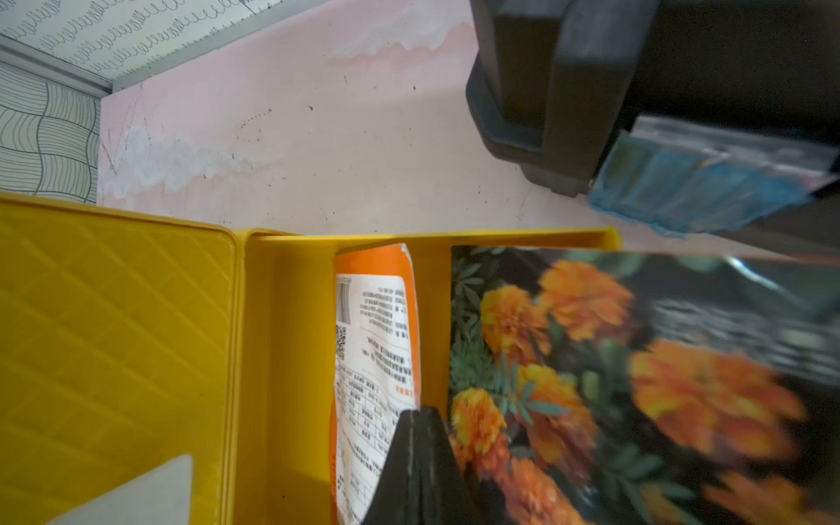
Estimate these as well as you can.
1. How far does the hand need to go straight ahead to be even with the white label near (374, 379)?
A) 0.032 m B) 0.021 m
B
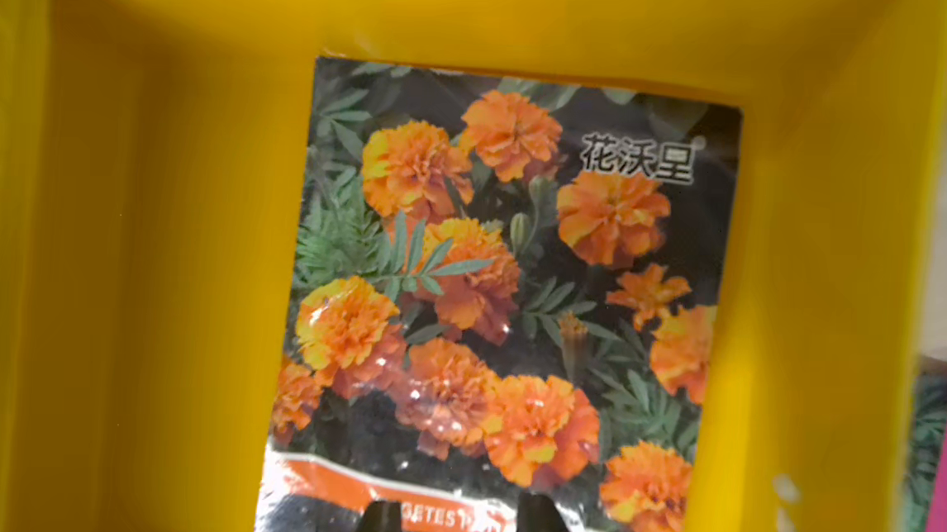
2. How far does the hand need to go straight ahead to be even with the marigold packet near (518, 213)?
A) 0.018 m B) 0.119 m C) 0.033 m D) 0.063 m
D
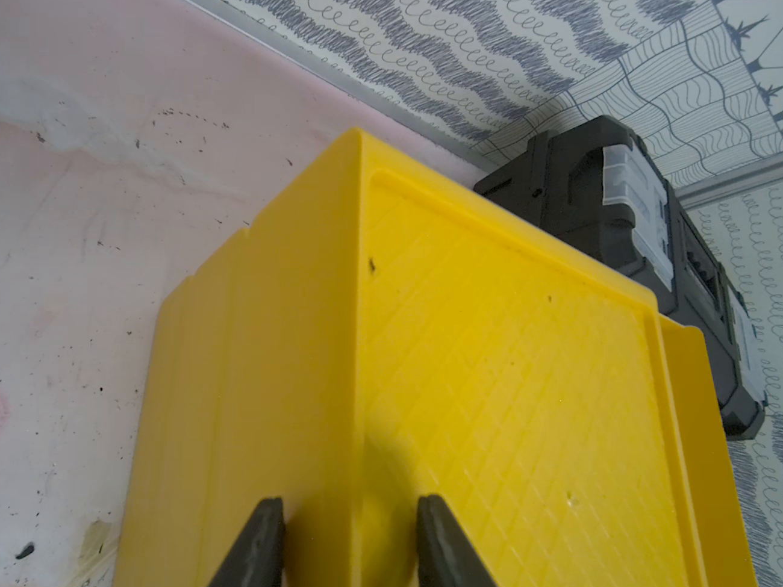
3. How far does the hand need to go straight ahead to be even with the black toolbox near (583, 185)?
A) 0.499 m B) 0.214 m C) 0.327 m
C
